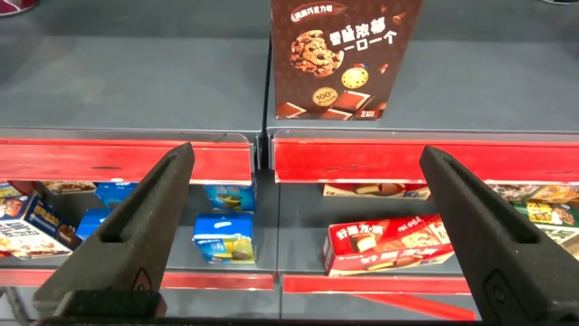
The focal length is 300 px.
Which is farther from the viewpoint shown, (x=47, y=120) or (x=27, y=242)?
(x=27, y=242)

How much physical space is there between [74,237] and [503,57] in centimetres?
74.3

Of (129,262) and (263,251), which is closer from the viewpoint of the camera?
(129,262)

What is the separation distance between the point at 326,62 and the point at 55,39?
326 millimetres

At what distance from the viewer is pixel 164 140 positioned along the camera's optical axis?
25.9 centimetres

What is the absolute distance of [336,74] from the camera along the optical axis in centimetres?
21.7

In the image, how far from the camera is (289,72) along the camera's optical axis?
217mm

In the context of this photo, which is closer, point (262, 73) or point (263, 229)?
point (262, 73)

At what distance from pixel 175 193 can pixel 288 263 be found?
510 mm

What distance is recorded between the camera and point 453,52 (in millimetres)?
309

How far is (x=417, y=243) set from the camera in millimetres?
495

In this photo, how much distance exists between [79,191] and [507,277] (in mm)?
767

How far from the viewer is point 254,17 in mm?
371

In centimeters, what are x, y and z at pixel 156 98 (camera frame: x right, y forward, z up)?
(-12.4, 28.2, 6.2)

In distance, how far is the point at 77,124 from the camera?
26.1 cm

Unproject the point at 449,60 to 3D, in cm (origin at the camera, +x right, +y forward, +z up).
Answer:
(16.7, 30.2, 10.6)

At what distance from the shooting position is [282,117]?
0.838 ft

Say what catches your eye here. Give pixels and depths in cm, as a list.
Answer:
- red carton (389,244): 49.3 cm
- blue carton (224,237): 48.6 cm
- upright cookie box (346,59): 20.6 cm
